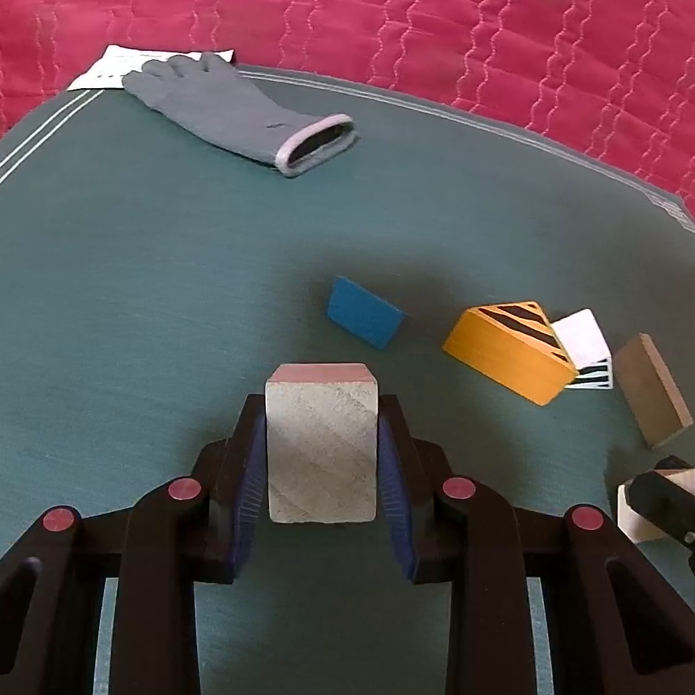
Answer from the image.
Which object is smaller, the blue block at (356,309) or the orange striped block at (511,344), in terms of real physical size? The blue block.
The orange striped block at (511,344) is the target. Which way does the blue block at (356,309) have to move in the image to reach it, right or left? Right.
For the orange striped block at (511,344) to reach the grey glove, which vertical direction in the image does it need to move? Up.
In the frame, is the orange striped block at (511,344) to the right or to the left of the grey glove? Right.
To reach where the orange striped block at (511,344) sits, must the grey glove move closer to the camera or farther from the camera? Closer.
